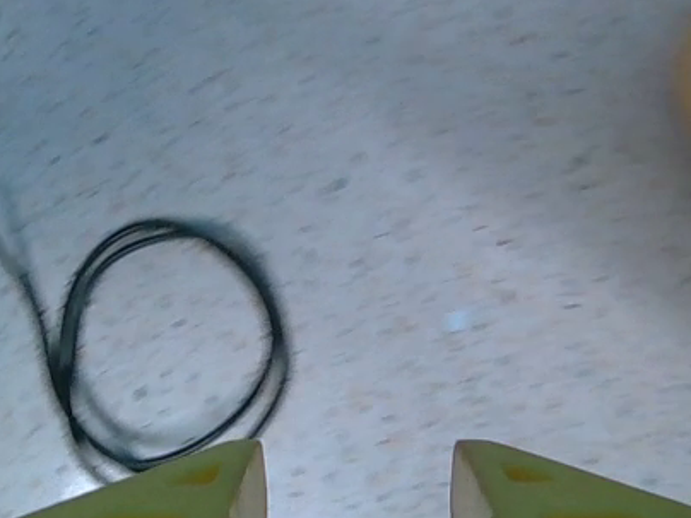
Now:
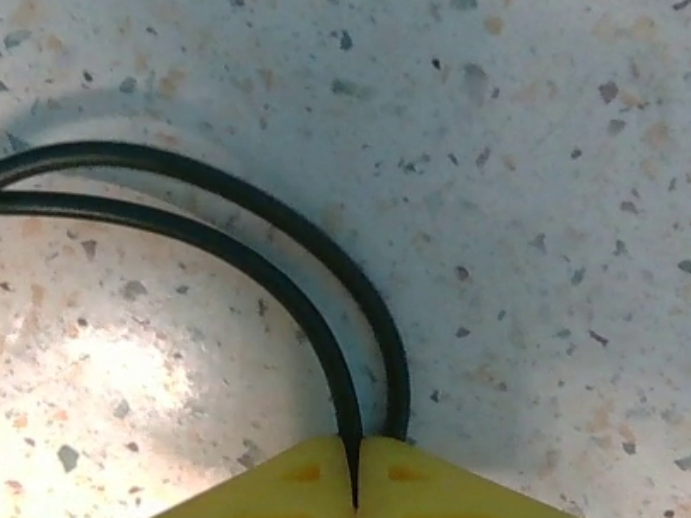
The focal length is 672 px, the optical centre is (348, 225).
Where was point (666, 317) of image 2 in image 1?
[379, 351]
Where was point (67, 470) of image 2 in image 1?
[139, 399]
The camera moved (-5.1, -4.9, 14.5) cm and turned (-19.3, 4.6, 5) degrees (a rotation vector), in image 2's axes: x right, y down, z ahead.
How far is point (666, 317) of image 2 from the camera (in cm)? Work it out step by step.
Match in image 1: (379, 351)
Lens distortion: small
Corrected for the turn = (379, 351) rotated by (19.3, -4.6, -5) degrees = (325, 122)
Disparity in x = 325 - 666 = -341 px
Pixels from centre = 325 - 348 = -23 px
Depth = (focal length * move right - pixels from centre * move ahead) / disparity = (672 * (-5.1) - (-23) * 14.5) / (-341) = (-3427.2 - (-333.5)) / (-341) = -3093.7 / (-341) = 9.1 cm
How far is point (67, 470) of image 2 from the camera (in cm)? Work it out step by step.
Match in image 1: (139, 399)
Lens distortion: small
Corrected for the turn = (139, 399) rotated by (19.3, -4.6, -5) degrees = (92, 190)
Disparity in y = 190 - 470 = -280 px
Pixels from centre = 190 - 225 = -35 px
Depth = (focal length * move down - pixels from centre * move ahead) / disparity = (672 * (-4.9) - (-35) * 14.5) / (-280) = (-3292.8 - (-507.5)) / (-280) = -2785.3 / (-280) = 9.9 cm
